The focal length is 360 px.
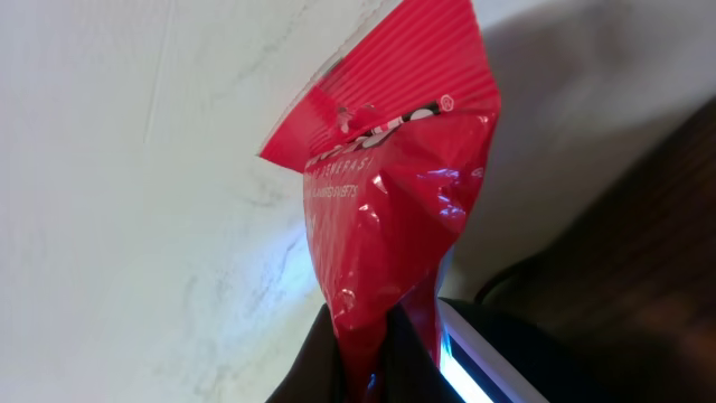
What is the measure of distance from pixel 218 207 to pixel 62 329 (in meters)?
0.14

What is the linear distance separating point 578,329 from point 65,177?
0.25 metres

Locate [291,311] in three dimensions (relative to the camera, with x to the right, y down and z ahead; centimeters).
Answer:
(-4.0, 7.1, 23.1)

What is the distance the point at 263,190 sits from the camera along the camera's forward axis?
6.60 inches

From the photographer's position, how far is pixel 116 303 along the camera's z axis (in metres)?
0.21

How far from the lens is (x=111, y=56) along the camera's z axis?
126 mm

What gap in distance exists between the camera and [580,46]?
0.482ft

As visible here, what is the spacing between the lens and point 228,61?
13.0 cm

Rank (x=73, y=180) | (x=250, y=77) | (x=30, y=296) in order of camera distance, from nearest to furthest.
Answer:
(x=250, y=77), (x=73, y=180), (x=30, y=296)

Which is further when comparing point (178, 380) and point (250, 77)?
point (178, 380)

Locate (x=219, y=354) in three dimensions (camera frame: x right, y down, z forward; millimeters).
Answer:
(-95, 108, 253)

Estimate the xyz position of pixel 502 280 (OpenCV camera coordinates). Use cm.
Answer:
(9.8, 5.3, 23.8)

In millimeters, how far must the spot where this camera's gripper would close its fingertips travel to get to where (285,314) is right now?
148

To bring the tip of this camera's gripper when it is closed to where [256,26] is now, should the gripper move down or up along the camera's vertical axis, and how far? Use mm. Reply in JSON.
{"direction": "up", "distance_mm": 94}

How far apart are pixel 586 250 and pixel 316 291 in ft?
0.51

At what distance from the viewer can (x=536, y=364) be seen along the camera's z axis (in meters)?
0.15

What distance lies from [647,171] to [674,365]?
3.51 inches

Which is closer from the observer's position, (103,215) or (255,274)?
(103,215)

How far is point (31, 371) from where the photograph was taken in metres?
0.24

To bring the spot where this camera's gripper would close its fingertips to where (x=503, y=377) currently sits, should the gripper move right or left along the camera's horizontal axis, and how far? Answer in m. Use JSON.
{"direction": "right", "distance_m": 0.054}

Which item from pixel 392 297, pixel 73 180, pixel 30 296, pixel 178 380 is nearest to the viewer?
pixel 392 297

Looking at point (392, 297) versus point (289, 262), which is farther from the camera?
point (289, 262)

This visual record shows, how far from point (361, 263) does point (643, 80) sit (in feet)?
0.54

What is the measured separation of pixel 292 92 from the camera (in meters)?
0.14

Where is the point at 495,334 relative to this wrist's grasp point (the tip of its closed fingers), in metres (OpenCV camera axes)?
(0.059, 0.022, 0.057)

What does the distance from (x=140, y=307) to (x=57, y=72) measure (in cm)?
13.9

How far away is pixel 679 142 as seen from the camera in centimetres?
17.1
